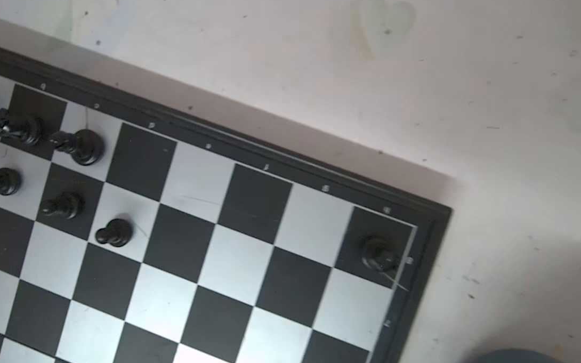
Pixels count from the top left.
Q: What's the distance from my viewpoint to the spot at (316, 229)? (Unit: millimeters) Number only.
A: 206
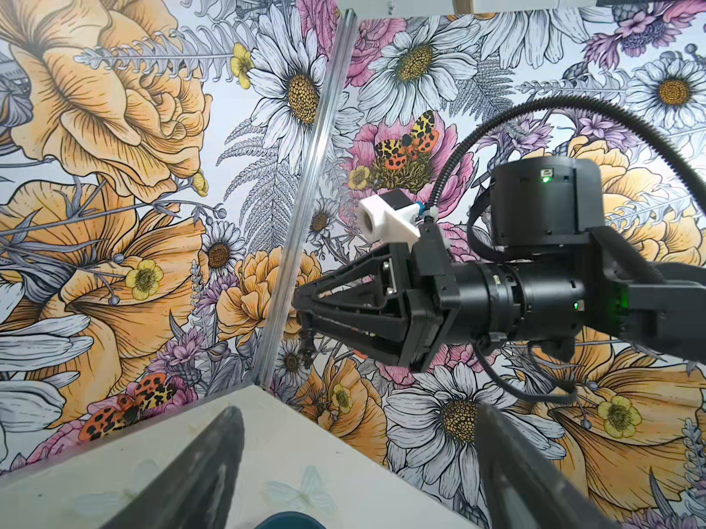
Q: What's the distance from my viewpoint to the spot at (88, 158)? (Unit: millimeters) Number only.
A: 419
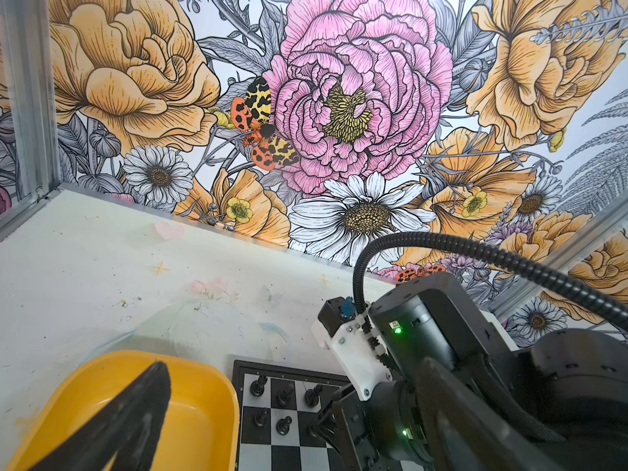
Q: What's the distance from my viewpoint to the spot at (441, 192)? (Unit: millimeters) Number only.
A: 616
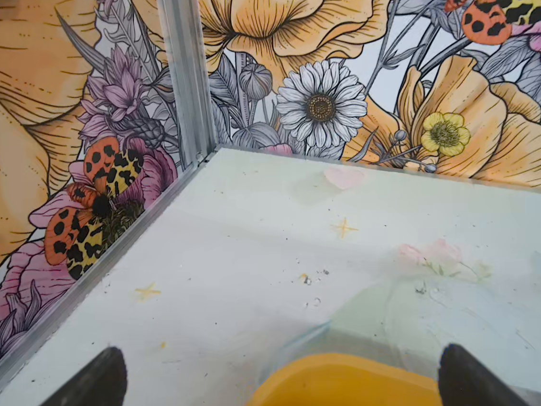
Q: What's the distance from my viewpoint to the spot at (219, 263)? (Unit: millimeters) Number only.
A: 312
